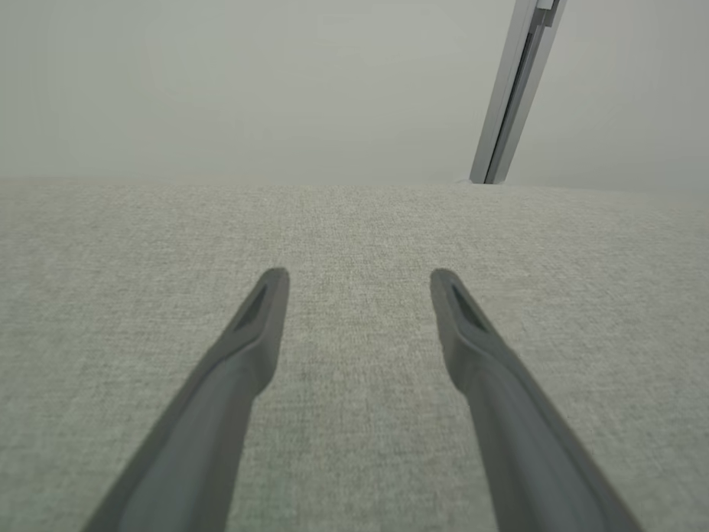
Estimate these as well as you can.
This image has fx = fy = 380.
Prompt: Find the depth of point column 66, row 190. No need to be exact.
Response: about 0.26 m

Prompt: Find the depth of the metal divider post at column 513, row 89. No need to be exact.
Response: about 0.54 m

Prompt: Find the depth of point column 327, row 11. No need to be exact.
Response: about 0.46 m

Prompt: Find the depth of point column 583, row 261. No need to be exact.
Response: about 0.20 m

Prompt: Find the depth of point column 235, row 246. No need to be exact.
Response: about 0.19 m

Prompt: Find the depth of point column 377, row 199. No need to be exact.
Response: about 0.26 m

